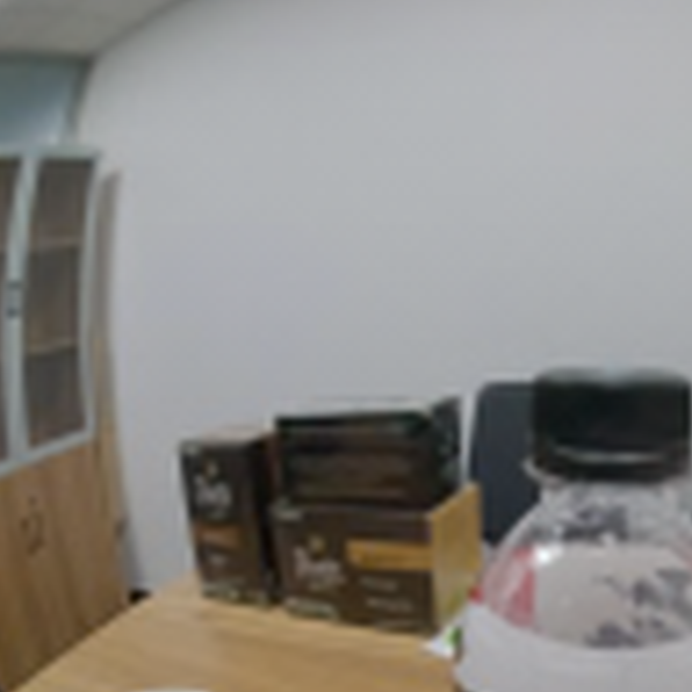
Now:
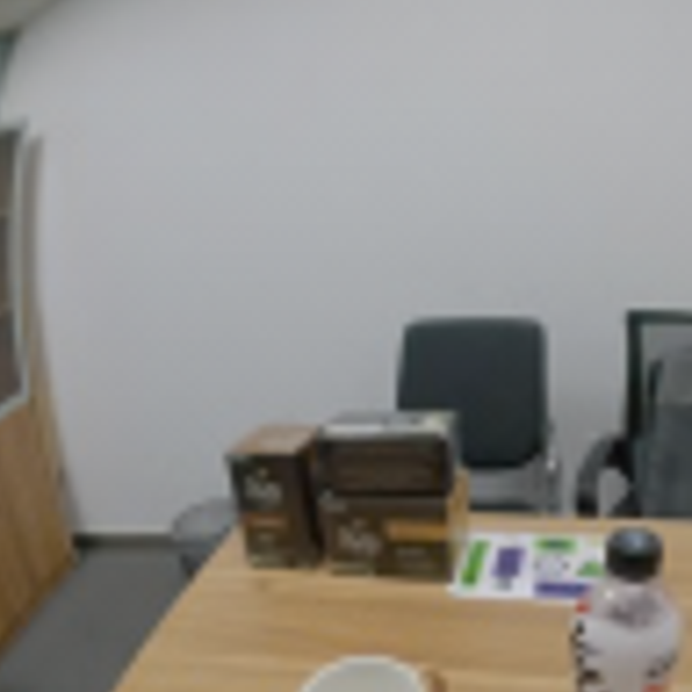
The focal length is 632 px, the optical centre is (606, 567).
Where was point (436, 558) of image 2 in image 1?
[414, 597]
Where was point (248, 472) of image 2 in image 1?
[198, 469]
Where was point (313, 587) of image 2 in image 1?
[263, 626]
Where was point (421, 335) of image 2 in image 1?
[493, 398]
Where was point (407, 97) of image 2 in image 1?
[485, 146]
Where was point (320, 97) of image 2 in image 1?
[396, 145]
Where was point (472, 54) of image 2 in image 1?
[551, 101]
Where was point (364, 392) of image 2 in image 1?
hidden
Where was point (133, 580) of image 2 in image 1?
hidden
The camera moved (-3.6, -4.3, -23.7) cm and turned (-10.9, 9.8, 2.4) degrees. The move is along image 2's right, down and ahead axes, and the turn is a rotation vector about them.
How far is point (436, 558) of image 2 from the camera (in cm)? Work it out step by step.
Same point in image 1: (414, 597)
Lens distortion: small
With the camera's turn undone = (414, 597) rotated by (10.9, -9.8, -2.4) degrees = (285, 485)
Shift in x = 285 - 436 = -151 px
Pixels from centre = 285 - 606 = -321 px
Depth = (focal length * move right - pixels from centre * move ahead) / shift = (632 * (-3.6) - (-321) * (-23.7)) / (-151) = (-2275.2 - 7607.7) / (-151) = -9882.9 / (-151) = 65.4 cm
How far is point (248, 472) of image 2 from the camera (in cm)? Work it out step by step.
Same point in image 1: (198, 469)
Lens distortion: too large to triangulate
Depth: about 60.1 cm
